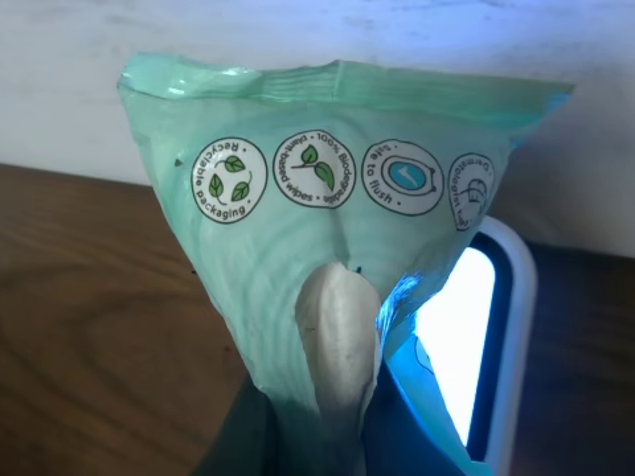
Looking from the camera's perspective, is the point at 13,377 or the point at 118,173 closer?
the point at 13,377

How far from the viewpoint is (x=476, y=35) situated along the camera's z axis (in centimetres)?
14.8

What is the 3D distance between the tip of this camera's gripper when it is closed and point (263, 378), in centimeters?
2.2

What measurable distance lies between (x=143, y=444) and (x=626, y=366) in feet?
0.798

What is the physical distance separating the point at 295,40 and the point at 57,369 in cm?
23.0

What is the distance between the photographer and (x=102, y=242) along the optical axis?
291 mm

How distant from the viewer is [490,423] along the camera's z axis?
137mm

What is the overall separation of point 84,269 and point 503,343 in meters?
0.260

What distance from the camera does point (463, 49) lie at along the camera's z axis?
0.505 ft

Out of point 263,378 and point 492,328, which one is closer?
point 263,378

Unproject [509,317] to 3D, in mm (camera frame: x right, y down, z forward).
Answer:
(63, 26, 142)

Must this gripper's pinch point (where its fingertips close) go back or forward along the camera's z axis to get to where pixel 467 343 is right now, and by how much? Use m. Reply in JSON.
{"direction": "forward", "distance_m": 0.052}

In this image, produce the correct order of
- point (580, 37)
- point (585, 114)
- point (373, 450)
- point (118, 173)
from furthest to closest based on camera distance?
point (118, 173), point (585, 114), point (580, 37), point (373, 450)

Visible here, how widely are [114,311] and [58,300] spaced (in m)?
0.044

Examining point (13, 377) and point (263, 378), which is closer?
point (263, 378)

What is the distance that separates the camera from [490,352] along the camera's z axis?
0.469 feet

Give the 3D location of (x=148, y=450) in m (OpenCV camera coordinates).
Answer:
(-0.088, 0.111, 0.220)

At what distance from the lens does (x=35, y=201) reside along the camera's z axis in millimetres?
321

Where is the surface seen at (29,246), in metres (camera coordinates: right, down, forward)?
(-0.208, 0.006, 0.301)

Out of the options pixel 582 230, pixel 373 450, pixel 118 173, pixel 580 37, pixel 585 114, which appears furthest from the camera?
pixel 118 173

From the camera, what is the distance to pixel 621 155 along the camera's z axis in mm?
177

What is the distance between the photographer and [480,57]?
15.5cm

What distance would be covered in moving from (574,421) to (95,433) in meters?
0.241

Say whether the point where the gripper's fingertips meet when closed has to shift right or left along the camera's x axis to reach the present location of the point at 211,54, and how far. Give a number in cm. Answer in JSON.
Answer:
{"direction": "left", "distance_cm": 4.4}

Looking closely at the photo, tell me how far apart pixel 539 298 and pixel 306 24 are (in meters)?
0.178

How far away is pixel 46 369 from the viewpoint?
0.825 feet

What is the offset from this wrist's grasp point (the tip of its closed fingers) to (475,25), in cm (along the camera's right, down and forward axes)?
(5.6, -10.6, 5.0)
